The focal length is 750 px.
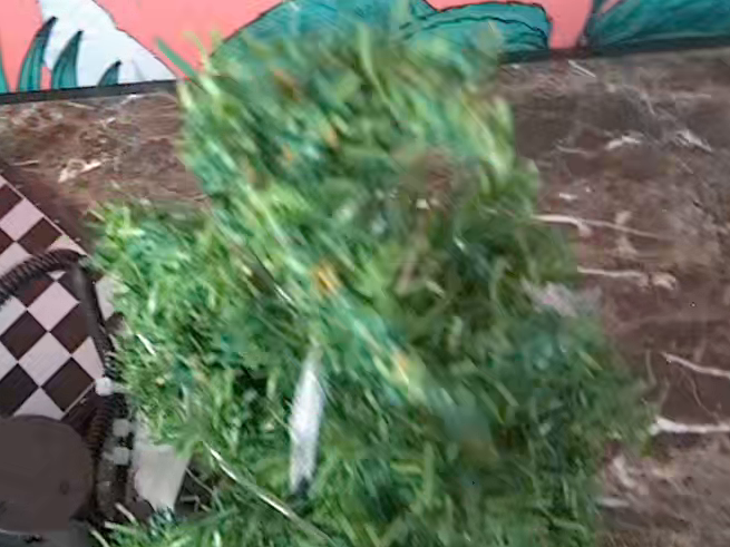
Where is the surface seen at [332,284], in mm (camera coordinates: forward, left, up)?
(180, 9, -2)

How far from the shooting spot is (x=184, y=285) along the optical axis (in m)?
0.23

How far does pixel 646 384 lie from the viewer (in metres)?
0.55

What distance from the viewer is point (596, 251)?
602 mm

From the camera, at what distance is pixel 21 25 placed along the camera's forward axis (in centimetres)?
71.7

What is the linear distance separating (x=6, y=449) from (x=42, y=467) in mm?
18

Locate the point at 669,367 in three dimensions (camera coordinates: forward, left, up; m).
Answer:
(0.553, -0.197, -0.056)

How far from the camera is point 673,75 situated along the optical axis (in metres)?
0.68

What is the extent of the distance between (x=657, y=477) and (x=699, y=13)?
0.41 meters

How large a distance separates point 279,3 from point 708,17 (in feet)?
1.27

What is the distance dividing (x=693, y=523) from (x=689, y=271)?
0.17 meters

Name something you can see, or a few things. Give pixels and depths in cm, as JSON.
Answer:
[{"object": "checkerboard", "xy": [35, 364], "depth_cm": 55.5}]

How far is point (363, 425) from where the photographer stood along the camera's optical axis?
0.701 feet

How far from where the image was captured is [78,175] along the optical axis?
684 mm

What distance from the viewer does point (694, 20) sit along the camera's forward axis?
2.374 feet
